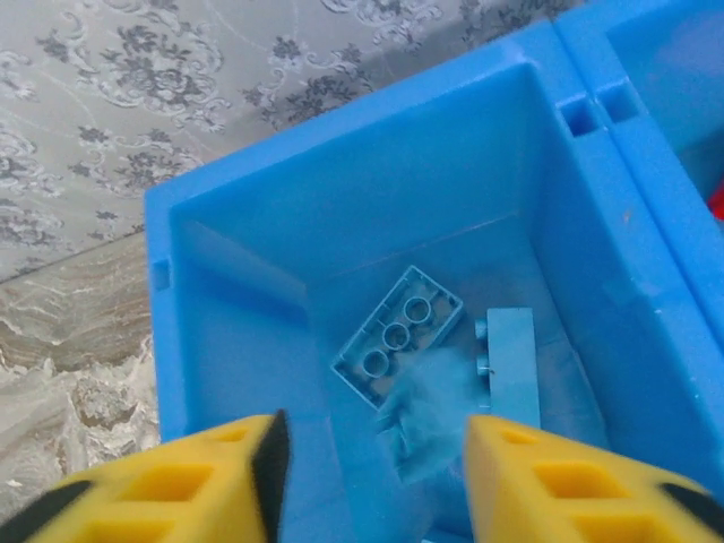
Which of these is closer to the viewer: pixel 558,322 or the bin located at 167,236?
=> the bin located at 167,236
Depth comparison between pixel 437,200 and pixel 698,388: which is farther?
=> pixel 437,200
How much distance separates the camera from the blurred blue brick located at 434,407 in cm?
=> ~19.0 cm
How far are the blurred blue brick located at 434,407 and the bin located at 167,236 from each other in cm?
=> ~12.6 cm
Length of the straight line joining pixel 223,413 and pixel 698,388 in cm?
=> ~13.6 cm
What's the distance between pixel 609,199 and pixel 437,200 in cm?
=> ~8.6 cm
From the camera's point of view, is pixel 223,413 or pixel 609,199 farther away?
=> pixel 223,413
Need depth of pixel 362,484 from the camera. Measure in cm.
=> ~21.7 cm
